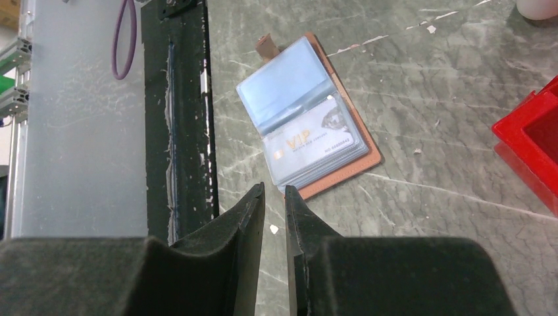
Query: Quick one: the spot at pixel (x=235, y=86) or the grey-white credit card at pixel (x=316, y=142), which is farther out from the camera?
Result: I think the spot at pixel (x=235, y=86).
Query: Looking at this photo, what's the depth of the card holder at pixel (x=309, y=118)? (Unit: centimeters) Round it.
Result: Roughly 28 cm.
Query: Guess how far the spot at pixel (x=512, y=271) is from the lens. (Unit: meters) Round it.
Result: Around 0.21 m.
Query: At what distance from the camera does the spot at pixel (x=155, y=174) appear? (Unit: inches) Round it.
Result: It's 15 in away.
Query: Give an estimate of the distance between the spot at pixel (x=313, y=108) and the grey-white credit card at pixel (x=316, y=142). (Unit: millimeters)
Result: Straight line: 37 mm.
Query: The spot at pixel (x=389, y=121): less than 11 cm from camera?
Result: No
